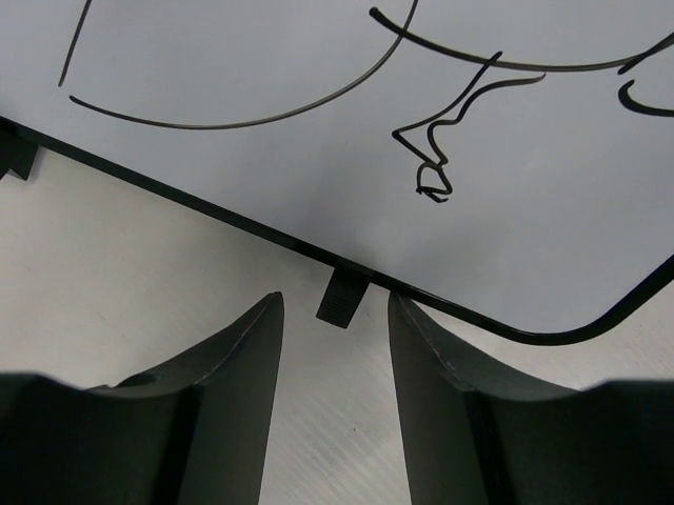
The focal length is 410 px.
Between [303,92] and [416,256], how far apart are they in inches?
2.43

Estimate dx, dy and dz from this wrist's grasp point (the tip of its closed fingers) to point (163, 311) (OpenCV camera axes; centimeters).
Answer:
(-7.7, 0.7, 3.4)

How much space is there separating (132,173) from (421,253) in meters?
0.11

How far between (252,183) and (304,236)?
25 millimetres

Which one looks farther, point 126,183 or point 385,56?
point 126,183

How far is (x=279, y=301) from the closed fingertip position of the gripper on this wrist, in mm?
21

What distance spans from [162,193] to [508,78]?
0.12 metres

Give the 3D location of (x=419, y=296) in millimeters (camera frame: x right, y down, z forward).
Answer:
(29, 13, 145)

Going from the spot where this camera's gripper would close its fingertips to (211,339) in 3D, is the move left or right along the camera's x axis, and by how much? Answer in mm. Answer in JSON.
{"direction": "left", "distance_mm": 30}

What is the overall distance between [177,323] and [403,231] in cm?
11.4

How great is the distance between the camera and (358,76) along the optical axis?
0.352 ft

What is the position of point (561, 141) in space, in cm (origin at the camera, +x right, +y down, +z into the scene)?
(5.7, -3.0, 10.4)

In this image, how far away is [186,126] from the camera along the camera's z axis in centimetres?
13.0

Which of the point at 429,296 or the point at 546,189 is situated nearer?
the point at 546,189

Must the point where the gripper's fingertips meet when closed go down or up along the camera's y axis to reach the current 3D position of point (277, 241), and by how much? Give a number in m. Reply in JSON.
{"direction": "up", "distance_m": 0.024}

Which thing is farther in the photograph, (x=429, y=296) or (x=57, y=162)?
(x=57, y=162)

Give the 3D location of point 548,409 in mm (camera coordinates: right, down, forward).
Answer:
(22, 16, 42)

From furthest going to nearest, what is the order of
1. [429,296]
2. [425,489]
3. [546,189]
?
[429,296], [546,189], [425,489]

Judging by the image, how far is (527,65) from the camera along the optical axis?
0.315 feet

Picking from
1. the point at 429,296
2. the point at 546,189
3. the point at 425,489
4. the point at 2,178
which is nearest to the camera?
the point at 425,489

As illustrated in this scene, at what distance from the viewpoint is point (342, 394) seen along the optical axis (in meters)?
0.19

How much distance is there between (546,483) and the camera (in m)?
0.04

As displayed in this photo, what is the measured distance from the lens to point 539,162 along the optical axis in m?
0.11

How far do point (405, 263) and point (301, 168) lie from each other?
4.6 centimetres

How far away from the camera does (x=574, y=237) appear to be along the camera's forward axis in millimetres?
118

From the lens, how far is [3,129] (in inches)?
6.03

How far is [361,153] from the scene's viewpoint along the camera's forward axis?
120 mm
